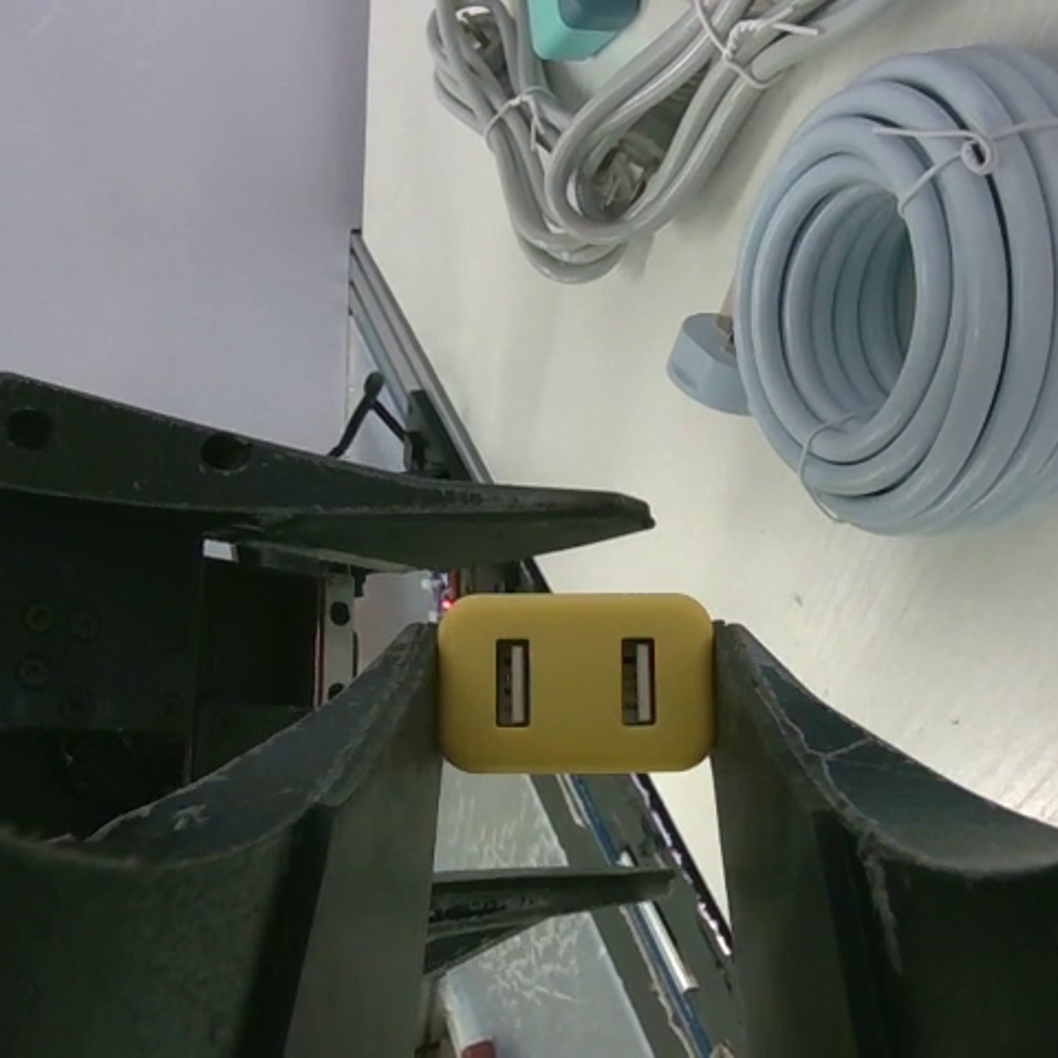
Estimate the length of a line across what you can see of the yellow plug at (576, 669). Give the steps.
True size ≈ 2.5 cm
Edge pixels: (576, 596), (576, 772)
Size in pixels = 772 − 596 = 176 px
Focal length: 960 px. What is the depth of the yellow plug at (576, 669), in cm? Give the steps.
Distance from the camera = focal length × true size ÷ size in pixels = 960 × 2.5 ÷ 176 = 13.6 cm
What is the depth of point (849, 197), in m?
0.219
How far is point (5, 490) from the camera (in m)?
0.165
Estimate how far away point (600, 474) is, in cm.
43.2
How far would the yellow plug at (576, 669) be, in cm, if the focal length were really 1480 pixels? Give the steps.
Distance from the camera = focal length × true size ÷ size in pixels = 1480 × 2.5 ÷ 176 = 21.0 cm
